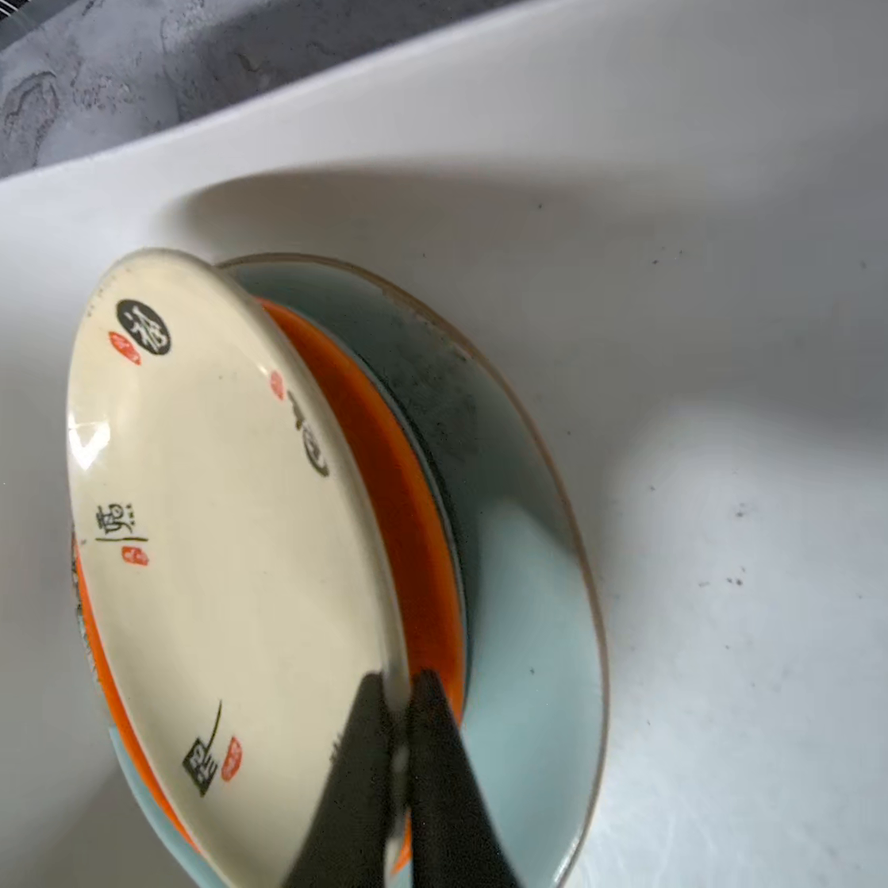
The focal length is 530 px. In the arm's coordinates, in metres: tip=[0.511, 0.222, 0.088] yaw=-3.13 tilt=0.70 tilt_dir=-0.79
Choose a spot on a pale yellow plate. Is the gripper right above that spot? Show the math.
Pale yellow plate: at (223, 516)
Where the gripper would land: (480, 621)
Gap right in the picture ≈ -0.063 m
Gap up in the picture ≈ 0.023 m
Picture right, in the arm's axes = (cos(yaw), sin(yaw)) = (cos(-3.13), sin(-3.13)) = (-1.000, -0.012)
Picture up, in the arm's axes = (-sin(yaw), cos(yaw)) = (0.012, -1.000)
Move = gap right × picture right + gap up × picture up = -0.063 × (-1.000, -0.012) + 0.023 × (0.012, -1.000) = (0.063, -0.022) m
Target = tip + move = (0.511, 0.222) + (0.063, -0.022) = (0.574, 0.200) m
Length of the move = √(0.063² + (-0.022)²) = 0.067 m
Lined up (within 0.02 m)? 0.067 ≥ 0.02, so no
